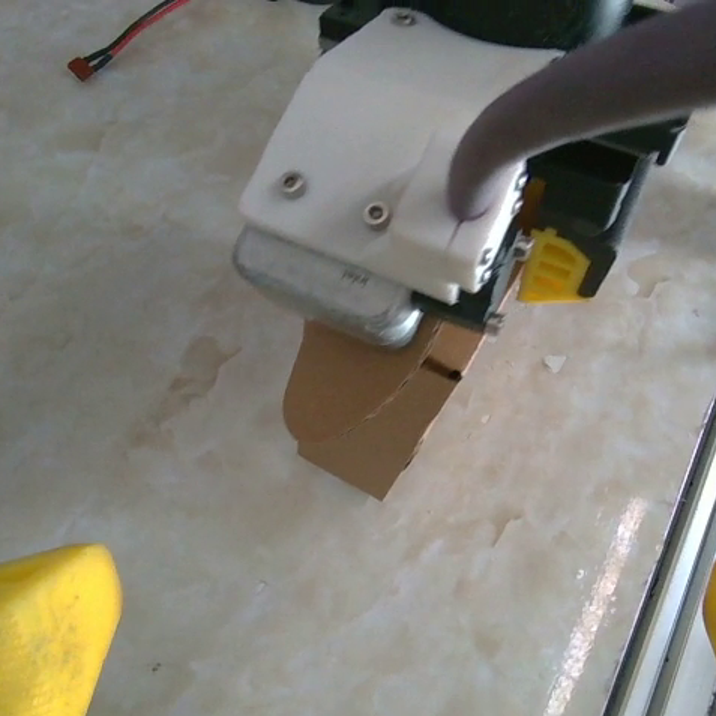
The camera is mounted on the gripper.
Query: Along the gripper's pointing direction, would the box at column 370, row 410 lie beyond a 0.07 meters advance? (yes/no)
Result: Yes
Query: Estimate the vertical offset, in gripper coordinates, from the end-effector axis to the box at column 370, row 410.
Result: 0.023 meters down
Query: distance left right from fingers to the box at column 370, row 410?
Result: 0.013 meters left
